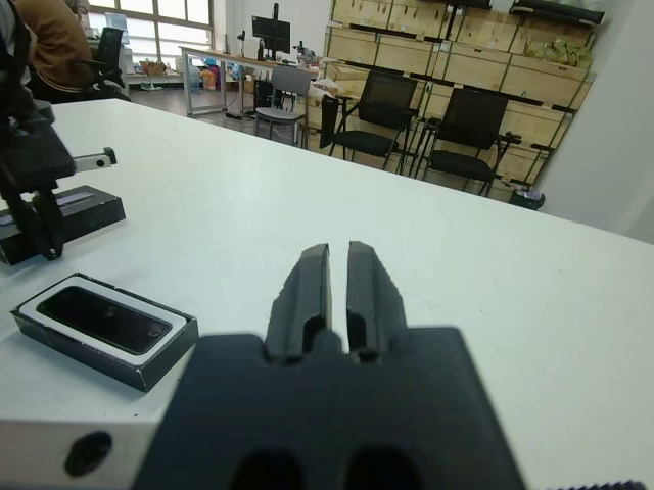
### Before I do anything, I need to know how wide the box at [139, 372] is.
2.2 inches

### What is the distance between the camera and the box at [139, 372]?
7.0 inches

### I need the length of the box at [139, 372].
4.3 inches

